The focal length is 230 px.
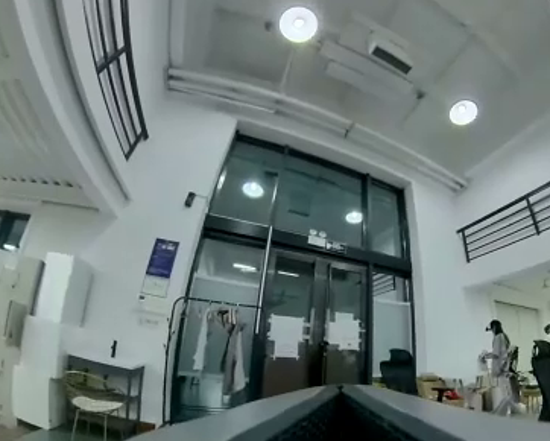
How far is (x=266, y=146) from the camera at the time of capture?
4092 mm

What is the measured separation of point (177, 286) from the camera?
8.125 ft

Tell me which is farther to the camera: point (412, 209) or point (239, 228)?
point (412, 209)

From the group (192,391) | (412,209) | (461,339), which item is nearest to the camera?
(192,391)

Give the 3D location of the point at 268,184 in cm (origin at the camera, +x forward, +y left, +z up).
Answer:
(371.7, 11.1, 55.4)

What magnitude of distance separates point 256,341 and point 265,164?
8.792ft

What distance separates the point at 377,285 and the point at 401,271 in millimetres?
567

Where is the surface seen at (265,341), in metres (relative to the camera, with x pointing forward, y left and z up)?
(2.568, 0.174, -1.433)

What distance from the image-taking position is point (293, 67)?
392.8 centimetres

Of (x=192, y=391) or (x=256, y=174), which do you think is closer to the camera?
(x=192, y=391)

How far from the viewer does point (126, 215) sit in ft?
9.033

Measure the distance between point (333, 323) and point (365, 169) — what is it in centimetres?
284.7

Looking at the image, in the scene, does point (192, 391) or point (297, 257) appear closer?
point (192, 391)

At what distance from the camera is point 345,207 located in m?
3.851

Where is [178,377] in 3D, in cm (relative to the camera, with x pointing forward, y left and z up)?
(223.5, 119.0, -167.4)

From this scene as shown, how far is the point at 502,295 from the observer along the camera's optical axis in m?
3.163

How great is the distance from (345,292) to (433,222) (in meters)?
2.297

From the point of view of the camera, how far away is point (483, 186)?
342.3 cm

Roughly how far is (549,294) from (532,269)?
2.598m

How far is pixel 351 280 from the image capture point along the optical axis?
3163 mm

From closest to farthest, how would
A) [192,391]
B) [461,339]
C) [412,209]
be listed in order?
[192,391], [461,339], [412,209]

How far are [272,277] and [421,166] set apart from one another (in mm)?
3540

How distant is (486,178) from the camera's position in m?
3.401
